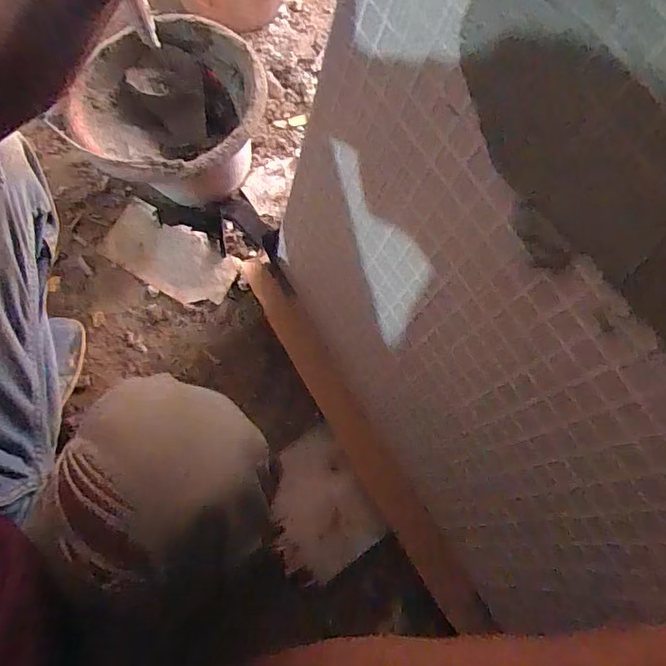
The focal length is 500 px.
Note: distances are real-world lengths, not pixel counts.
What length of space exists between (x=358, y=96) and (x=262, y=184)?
39.7 centimetres

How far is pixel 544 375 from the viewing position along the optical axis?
1.234ft

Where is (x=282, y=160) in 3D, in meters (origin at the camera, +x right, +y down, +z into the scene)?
(-0.081, -0.274, 0.799)

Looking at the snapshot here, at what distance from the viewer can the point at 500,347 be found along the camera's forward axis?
1.325 feet

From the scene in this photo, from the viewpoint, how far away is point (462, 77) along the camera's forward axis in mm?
327

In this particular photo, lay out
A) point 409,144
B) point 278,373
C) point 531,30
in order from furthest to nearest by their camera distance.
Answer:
point 278,373 → point 409,144 → point 531,30

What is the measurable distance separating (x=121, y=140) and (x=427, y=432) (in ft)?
1.965

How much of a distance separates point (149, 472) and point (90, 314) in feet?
1.873

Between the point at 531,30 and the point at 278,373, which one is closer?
the point at 531,30

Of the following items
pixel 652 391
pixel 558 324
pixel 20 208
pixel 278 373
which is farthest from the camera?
pixel 278 373

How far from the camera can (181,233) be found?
770mm

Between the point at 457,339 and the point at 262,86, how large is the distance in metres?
0.433

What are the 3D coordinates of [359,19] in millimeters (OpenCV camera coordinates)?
(21, -241, 387)

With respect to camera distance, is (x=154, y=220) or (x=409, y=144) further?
(x=154, y=220)

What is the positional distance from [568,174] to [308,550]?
0.528 metres

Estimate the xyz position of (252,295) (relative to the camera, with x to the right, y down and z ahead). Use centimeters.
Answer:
(-11.8, -5.5, 74.1)

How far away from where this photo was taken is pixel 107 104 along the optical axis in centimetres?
72.7

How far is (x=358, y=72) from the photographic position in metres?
0.413

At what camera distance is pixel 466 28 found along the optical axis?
30.7 centimetres

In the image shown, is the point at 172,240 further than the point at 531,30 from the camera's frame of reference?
Yes

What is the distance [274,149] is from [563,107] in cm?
60.6

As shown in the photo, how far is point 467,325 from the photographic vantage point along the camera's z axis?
426mm

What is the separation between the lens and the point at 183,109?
750 millimetres
